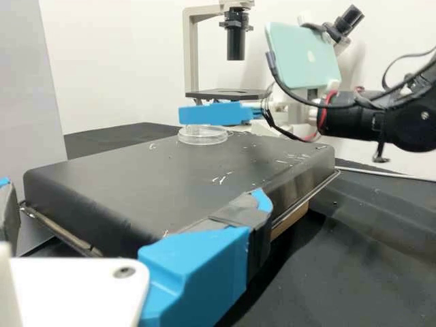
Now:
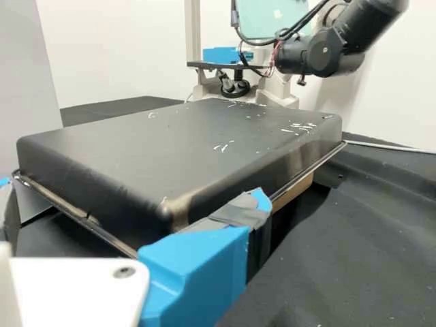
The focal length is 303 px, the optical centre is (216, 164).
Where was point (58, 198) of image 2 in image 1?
[62, 230]
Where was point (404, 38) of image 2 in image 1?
[391, 71]
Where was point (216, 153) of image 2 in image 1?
[215, 185]
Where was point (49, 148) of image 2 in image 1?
[55, 182]
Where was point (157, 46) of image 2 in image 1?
[156, 76]
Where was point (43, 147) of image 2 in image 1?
[49, 180]
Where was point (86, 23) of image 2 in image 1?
[89, 55]
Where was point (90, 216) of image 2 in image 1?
[94, 249]
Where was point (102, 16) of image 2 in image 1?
[104, 48]
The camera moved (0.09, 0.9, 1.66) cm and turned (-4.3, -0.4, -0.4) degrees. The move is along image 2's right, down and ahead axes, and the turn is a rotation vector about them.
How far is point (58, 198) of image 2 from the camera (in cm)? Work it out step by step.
Match in image 1: (62, 230)
Lens distortion: small
Without the rotation = (62, 230) rotated by (4.3, 0.4, 0.4) degrees = (66, 205)
Disparity in x = 66 - 58 = 8 px, too small to triangulate
Depth: about 31.0 cm
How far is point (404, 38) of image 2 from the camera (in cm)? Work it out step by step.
Match in image 1: (391, 71)
Lens distortion: small
Without the rotation = (391, 71) rotated by (4.3, 0.4, 0.4) degrees = (399, 46)
Disparity in y = 46 - 38 = 8 px, too small to triangulate
Depth: about 63.4 cm
